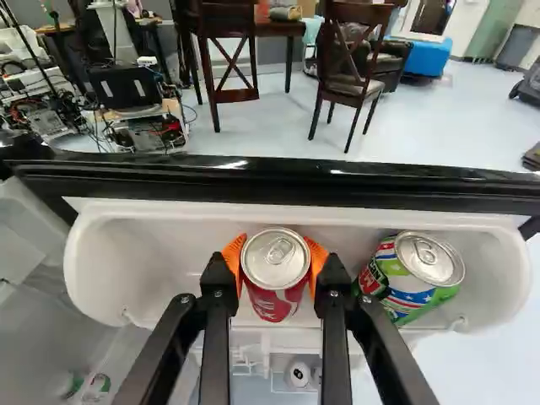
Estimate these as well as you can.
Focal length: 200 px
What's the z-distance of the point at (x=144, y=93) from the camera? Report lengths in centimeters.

115.4 cm

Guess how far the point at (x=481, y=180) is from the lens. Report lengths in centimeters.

14.6 cm

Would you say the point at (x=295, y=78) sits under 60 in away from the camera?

no

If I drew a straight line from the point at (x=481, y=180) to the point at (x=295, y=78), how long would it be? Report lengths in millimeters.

3621 mm

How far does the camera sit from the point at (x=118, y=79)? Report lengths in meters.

1.071 m

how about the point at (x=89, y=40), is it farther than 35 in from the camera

yes

